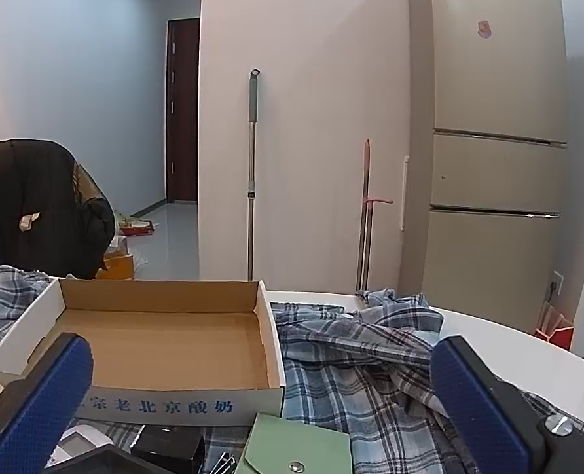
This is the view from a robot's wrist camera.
Roughly how far is the spot at (27,12) from the spot at (335,376) in the actual scene? No need to be exact.
9 feet
Tell me the distance from the viewpoint to the spot at (419,423). No need to be exact.
1 foot
Tell me the distance from the viewpoint to the spot at (82,242). No need to be exact.
5 feet
Tell me which of the spot at (27,12) and the spot at (398,465) is more distant from the lens.
The spot at (27,12)
The spot at (79,220) or the spot at (335,376): which one is nearer the camera?
The spot at (335,376)
How far from the spot at (398,465) is the spot at (82,242)? No need to be exact.
5 feet
Where along the depth axis is the spot at (336,64), counting from the camera? No need to be exact.
5 feet
